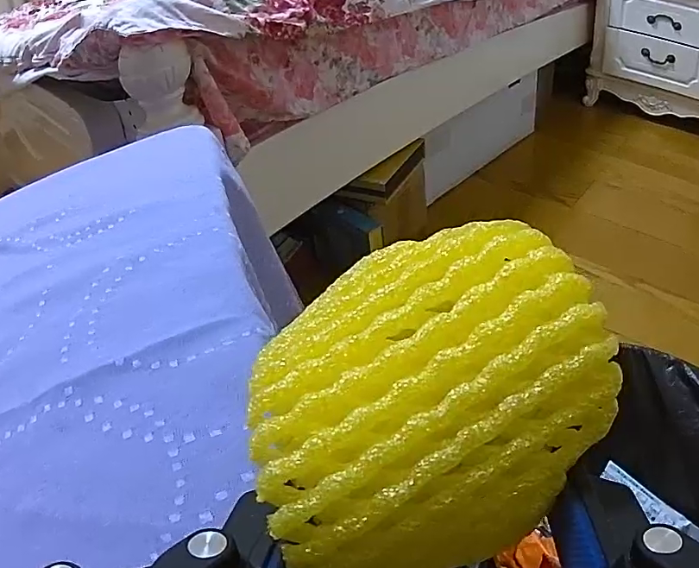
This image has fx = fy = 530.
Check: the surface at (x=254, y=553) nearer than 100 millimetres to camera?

yes

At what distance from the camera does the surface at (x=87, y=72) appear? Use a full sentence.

Measured from the camera, the surface at (x=87, y=72) is 644 millimetres away.

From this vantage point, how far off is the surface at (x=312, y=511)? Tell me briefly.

The surface at (x=312, y=511) sits 78 millimetres from the camera.

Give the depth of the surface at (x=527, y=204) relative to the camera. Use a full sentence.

The image puts the surface at (x=527, y=204) at a depth of 1280 millimetres.

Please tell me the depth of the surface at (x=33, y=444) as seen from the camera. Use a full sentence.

Seen from the camera, the surface at (x=33, y=444) lies at a depth of 173 millimetres.

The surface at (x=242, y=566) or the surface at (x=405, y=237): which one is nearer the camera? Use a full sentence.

Comparing the surface at (x=242, y=566) and the surface at (x=405, y=237), the smaller distance from the camera belongs to the surface at (x=242, y=566).

